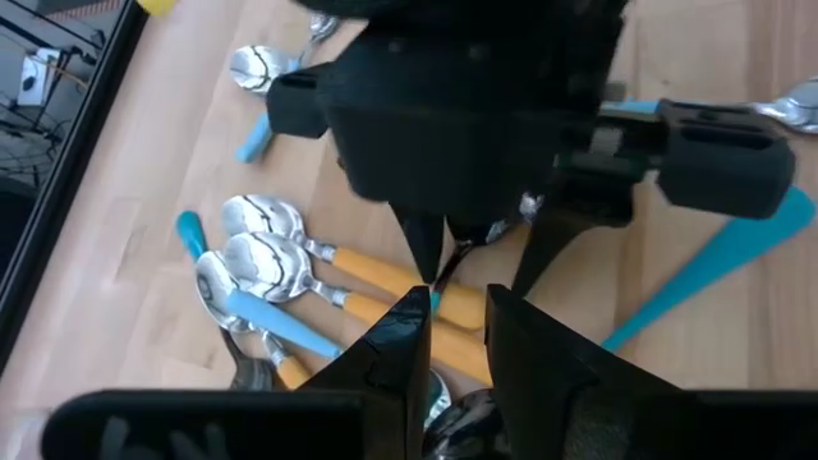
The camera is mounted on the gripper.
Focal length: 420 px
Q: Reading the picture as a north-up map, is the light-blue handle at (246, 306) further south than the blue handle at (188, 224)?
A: yes
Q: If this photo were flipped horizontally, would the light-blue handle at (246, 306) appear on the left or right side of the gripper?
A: right
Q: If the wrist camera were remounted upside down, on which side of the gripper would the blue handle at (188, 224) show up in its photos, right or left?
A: right
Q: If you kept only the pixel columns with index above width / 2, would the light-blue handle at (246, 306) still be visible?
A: no
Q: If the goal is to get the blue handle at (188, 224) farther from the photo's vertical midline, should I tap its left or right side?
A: right
